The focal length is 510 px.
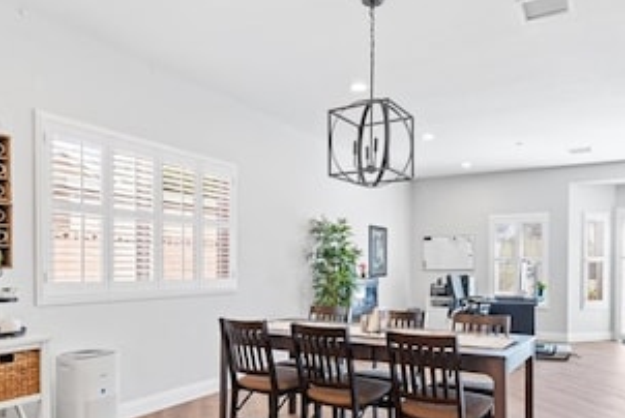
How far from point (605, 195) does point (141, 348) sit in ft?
24.8

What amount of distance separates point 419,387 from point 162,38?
9.73 feet

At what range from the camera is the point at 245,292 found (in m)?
5.11

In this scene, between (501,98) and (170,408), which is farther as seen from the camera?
(501,98)

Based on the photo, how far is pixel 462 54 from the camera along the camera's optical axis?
402cm

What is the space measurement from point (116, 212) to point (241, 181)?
1.47 m

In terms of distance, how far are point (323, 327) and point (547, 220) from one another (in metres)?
6.39

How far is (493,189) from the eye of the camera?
340 inches

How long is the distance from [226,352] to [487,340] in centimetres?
170

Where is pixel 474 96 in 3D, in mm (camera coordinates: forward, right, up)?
(4933, 1544, 1020)

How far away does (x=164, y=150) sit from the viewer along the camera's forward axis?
4.39 m

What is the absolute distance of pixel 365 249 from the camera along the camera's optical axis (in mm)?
7598

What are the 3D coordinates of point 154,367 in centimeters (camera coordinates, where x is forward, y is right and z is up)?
(413, -130, -133)

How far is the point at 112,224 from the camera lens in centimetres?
392

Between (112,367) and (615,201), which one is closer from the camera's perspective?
(112,367)

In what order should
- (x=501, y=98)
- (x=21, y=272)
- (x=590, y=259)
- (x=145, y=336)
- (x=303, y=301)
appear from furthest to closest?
1. (x=590, y=259)
2. (x=303, y=301)
3. (x=501, y=98)
4. (x=145, y=336)
5. (x=21, y=272)

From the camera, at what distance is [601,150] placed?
6896 millimetres

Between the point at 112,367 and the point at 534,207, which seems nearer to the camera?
the point at 112,367

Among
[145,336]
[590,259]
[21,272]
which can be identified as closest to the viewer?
[21,272]

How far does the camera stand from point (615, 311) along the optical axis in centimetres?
801

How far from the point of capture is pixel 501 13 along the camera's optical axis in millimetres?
3374

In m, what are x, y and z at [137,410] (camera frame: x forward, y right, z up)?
(3.93, -1.38, -1.62)

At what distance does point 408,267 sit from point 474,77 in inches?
204
